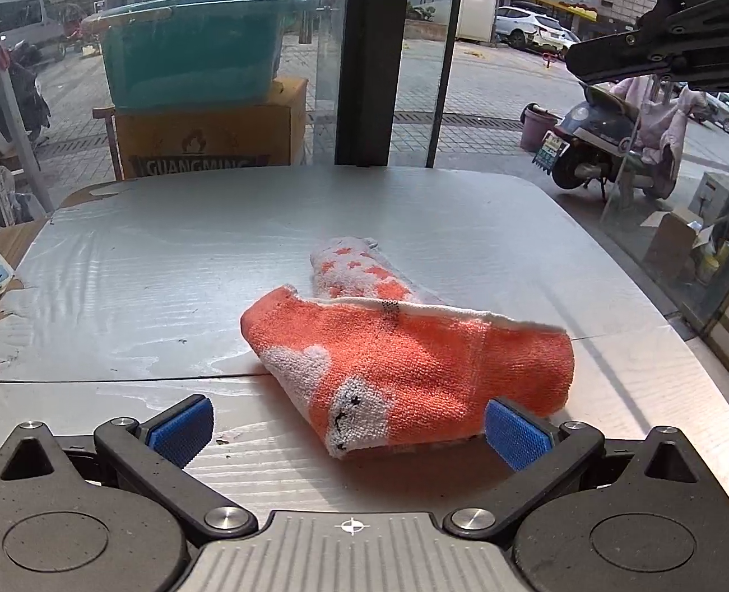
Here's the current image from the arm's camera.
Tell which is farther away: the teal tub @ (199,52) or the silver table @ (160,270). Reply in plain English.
Measured from the camera, the farther of the teal tub @ (199,52) and the silver table @ (160,270) is the teal tub.

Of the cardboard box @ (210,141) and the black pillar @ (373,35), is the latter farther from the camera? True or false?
False.

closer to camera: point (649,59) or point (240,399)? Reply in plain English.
Depth-wise, of point (649,59) and point (240,399), the nearer is point (649,59).

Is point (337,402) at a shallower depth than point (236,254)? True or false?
True.

